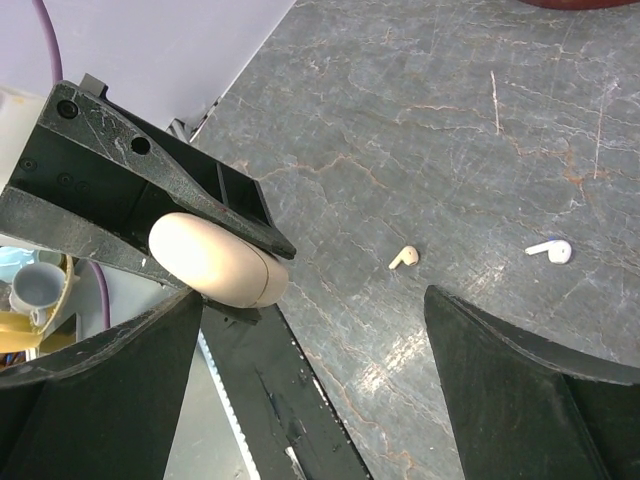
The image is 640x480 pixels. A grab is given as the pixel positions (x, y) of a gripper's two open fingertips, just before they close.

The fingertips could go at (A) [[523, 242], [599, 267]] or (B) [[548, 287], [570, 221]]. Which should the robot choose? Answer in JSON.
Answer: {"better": "B", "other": "slips"}

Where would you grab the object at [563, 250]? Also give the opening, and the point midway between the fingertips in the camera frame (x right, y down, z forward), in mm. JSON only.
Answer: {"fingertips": [[549, 274], [564, 232]], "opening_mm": 35, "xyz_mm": [187, 10, 304]}

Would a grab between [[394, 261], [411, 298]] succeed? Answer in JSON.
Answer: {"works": false, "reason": "slips"}

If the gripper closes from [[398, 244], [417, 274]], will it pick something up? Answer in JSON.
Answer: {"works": true}

